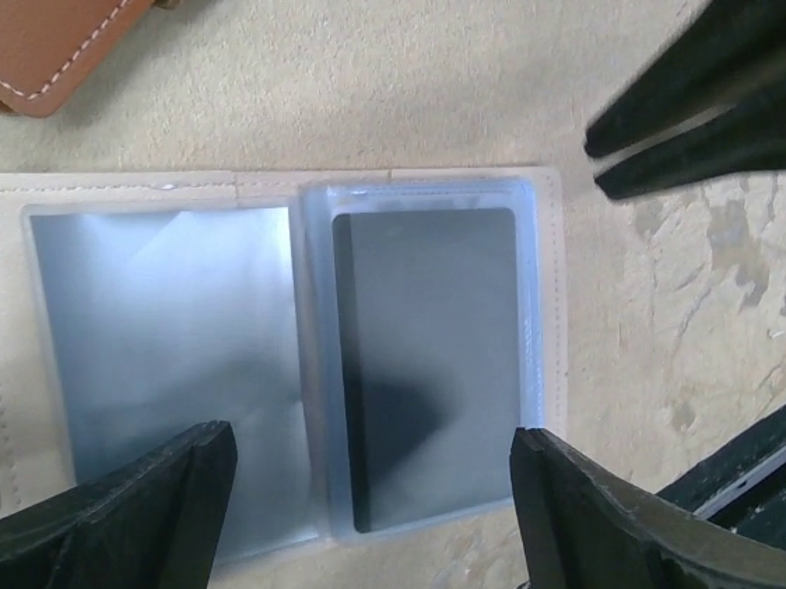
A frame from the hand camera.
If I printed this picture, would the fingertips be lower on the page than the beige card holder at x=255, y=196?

Yes.

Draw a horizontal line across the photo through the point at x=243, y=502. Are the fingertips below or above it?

The fingertips appear above the point at x=243, y=502 in the photo.

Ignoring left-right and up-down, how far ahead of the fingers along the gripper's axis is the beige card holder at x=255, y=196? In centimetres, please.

Around 4.8 centimetres forward.

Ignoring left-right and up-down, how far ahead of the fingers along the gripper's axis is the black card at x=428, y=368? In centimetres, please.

Around 2.6 centimetres forward.

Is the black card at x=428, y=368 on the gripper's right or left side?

Right, no doubt.

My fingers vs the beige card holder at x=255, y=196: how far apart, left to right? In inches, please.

1.2 inches left, approximately.

